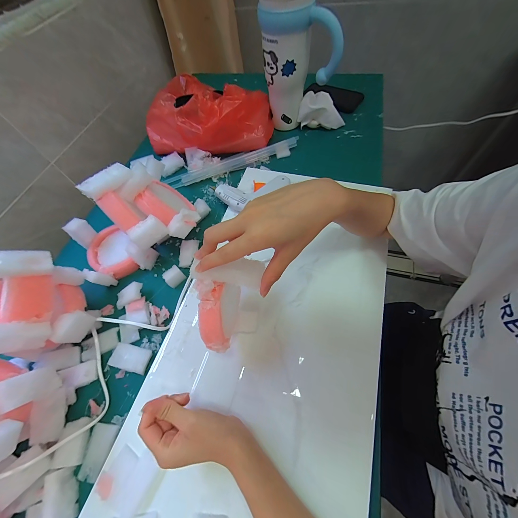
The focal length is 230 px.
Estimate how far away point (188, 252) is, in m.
0.407
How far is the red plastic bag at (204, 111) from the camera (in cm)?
51.6
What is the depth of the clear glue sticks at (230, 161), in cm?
50.7
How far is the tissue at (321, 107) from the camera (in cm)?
53.3
